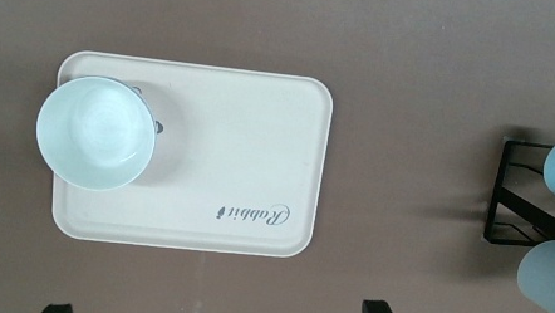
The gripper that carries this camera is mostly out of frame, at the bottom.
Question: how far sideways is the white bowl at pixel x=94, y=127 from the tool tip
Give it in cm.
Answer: Estimate: 16.2 centimetres to the left.

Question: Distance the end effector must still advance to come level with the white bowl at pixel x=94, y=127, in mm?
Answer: The white bowl at pixel x=94, y=127 is 373 millimetres ahead.

